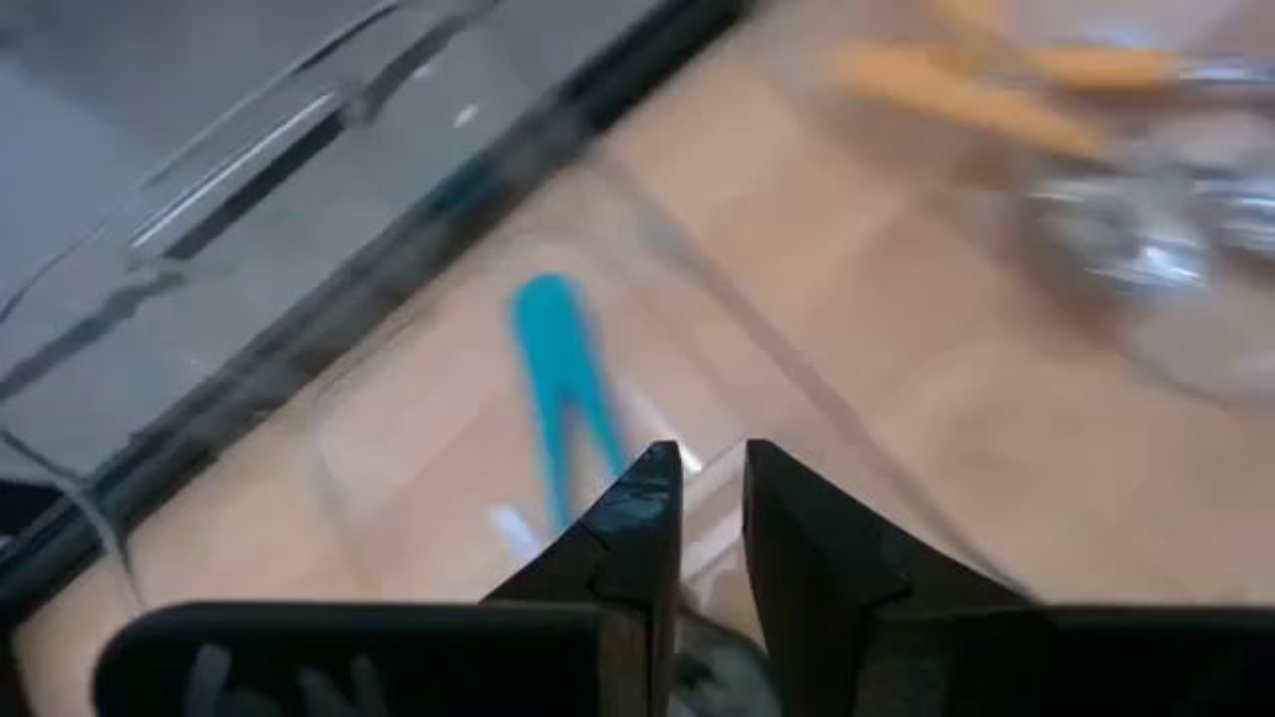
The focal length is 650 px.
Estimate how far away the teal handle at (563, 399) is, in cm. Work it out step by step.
Real size ≈ 2.7 cm
Endpoints: (532, 406), (606, 390)
Apparent size = √((606 − 532)² + (406 − 390)²) = 76 px
Distance = focal length × real size ÷ apparent size = 650 × 2.7 ÷ 76 = 23.1 cm
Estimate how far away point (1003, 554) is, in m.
0.20
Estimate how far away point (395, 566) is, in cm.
23.0
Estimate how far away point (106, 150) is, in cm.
33.4
